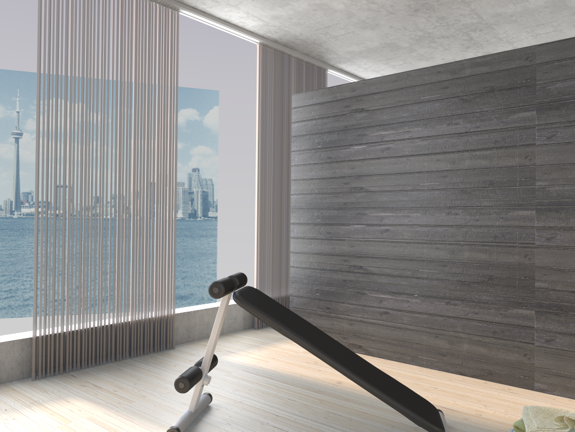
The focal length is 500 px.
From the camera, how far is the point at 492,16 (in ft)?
13.7

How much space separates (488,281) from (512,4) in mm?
2263

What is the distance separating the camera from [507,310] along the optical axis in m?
3.18

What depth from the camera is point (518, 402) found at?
2877 millimetres

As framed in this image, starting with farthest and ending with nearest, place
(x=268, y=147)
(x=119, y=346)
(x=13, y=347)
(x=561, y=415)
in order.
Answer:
(x=268, y=147)
(x=119, y=346)
(x=13, y=347)
(x=561, y=415)

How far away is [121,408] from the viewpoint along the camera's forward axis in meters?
2.73

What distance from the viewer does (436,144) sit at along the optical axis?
11.5 ft

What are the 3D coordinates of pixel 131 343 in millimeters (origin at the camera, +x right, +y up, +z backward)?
(-1166, -948, -3711)

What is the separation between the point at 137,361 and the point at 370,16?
3324 millimetres

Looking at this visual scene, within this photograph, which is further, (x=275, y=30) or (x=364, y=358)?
(x=275, y=30)

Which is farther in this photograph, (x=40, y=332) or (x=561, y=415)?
(x=40, y=332)

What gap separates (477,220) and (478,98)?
0.81 m

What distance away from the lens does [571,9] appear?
4.02m

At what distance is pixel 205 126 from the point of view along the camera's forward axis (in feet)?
110

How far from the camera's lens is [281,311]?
250 centimetres

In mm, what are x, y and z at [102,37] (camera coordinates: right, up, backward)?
(-1307, 1259, -3516)

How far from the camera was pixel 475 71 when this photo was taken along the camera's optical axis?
334 centimetres

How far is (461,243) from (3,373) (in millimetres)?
3068

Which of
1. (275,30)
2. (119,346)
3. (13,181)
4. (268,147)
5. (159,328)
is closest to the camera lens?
(119,346)

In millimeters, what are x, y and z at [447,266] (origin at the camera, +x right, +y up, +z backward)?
(1109, -351, -3444)

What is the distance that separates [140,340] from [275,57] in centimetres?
291

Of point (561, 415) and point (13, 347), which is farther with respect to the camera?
point (13, 347)

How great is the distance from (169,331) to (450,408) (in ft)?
7.26
